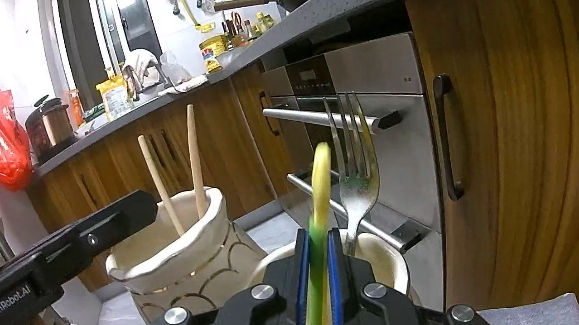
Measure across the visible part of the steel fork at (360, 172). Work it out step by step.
Actual size ≈ 2.1 cm
Edges: (339, 175), (378, 170)
Size in pixels = √((378 - 339)² + (175 - 170)²) = 39 px
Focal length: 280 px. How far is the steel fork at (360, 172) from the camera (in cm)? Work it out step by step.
Distance = focal length · actual size / size in pixels = 280 · 2.1 / 39 = 15.1 cm
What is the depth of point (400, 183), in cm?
42.5
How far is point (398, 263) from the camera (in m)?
0.110
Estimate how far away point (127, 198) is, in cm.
11.7
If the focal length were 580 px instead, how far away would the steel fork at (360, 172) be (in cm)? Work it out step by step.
Distance = focal length · actual size / size in pixels = 580 · 2.1 / 39 = 31.2 cm
